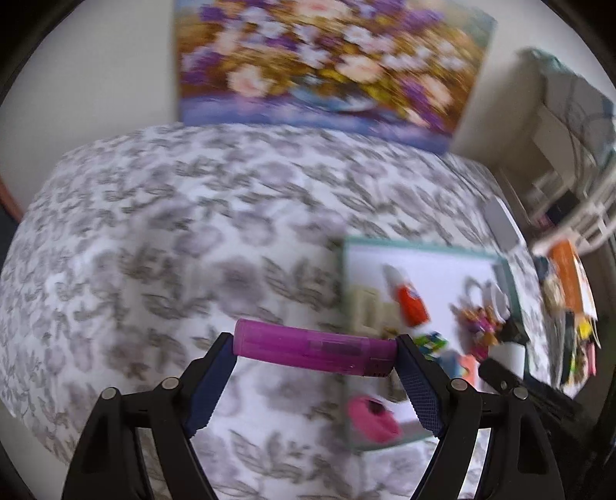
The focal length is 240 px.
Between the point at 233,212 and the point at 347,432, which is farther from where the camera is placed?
the point at 233,212

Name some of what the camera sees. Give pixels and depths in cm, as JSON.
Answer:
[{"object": "tray", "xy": [508, 283], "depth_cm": 28.6}, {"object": "purple lighter", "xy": [314, 346], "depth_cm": 10.2}]

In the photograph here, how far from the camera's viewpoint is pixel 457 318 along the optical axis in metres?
0.27

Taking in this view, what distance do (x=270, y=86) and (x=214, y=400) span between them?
469 millimetres

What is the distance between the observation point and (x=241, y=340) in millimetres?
101

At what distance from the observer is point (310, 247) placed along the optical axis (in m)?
0.29

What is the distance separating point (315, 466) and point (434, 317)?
0.724 ft

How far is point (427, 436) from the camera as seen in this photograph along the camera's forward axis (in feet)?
0.58

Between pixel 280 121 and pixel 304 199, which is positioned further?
pixel 280 121

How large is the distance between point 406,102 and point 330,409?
51.3 cm

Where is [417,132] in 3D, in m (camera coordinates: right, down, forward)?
(0.221, -0.288, 0.397)

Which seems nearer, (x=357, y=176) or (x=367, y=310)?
(x=367, y=310)

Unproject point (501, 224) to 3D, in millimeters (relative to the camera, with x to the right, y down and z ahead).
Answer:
(357, -88, 334)

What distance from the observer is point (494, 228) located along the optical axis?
1.150 feet

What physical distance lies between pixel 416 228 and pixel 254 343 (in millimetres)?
305

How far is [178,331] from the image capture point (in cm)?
22.2

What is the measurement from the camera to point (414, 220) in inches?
13.05

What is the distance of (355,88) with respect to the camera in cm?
33.6
